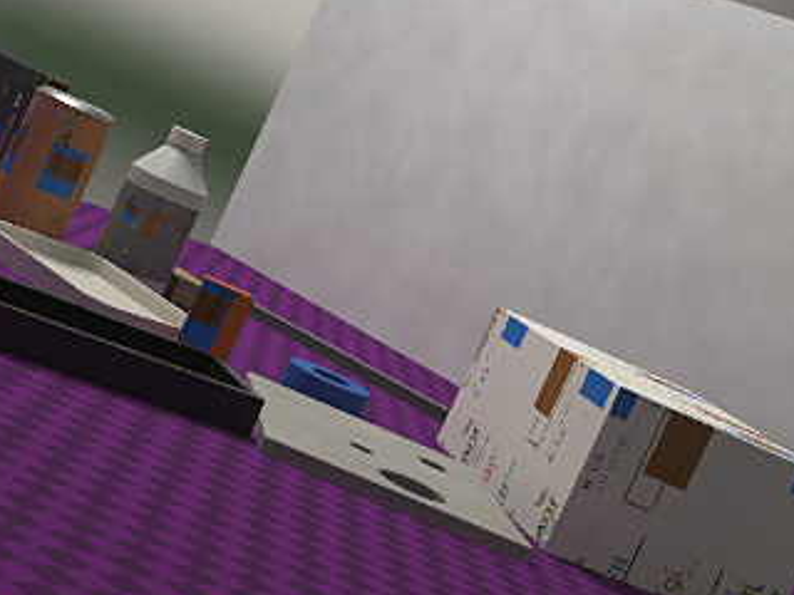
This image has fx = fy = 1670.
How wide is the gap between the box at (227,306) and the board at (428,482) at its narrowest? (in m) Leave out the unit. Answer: 0.018
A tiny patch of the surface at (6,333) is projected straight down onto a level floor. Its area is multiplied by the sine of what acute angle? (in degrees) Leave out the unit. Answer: 0
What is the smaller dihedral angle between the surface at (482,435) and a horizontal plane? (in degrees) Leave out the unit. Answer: 90
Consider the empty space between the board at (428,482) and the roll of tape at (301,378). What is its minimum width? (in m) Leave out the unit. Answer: 0.040
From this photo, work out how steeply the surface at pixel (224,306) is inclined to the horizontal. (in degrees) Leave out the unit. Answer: 90
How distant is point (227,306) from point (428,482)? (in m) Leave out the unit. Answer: 0.188
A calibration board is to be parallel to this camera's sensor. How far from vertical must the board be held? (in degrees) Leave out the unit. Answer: 4
